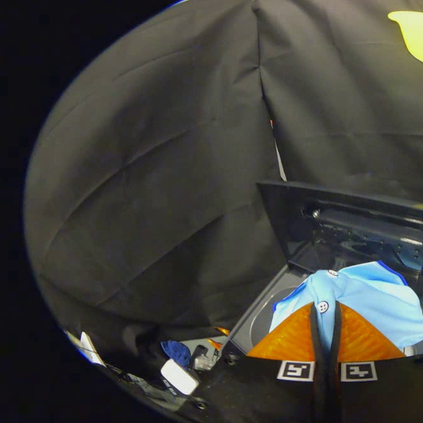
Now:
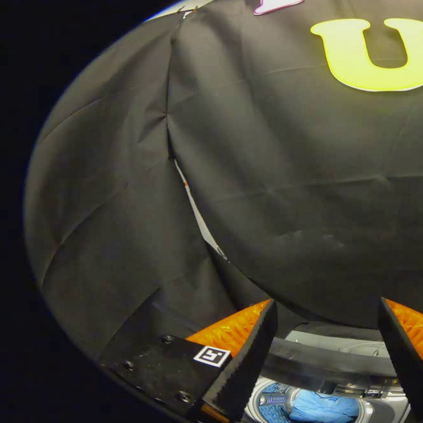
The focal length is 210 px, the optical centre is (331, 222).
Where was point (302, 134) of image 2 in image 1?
[383, 93]
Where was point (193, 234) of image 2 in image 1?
[270, 166]
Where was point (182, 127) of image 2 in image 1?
[274, 76]
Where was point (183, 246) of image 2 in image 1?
[258, 175]
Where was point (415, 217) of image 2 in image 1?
out of view
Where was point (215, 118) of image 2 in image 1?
[306, 71]
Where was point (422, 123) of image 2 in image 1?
out of view
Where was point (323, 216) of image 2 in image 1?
[393, 164]
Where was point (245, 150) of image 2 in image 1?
[332, 100]
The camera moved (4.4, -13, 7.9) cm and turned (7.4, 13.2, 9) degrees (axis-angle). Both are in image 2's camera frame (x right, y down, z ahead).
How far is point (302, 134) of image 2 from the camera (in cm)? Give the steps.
Match in image 1: (383, 93)
Lens distortion: too large to triangulate
Depth by eye ≈ 51.4 cm
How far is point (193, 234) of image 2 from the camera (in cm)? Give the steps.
Match in image 1: (270, 166)
Lens distortion: too large to triangulate
Depth by eye ≈ 57.2 cm
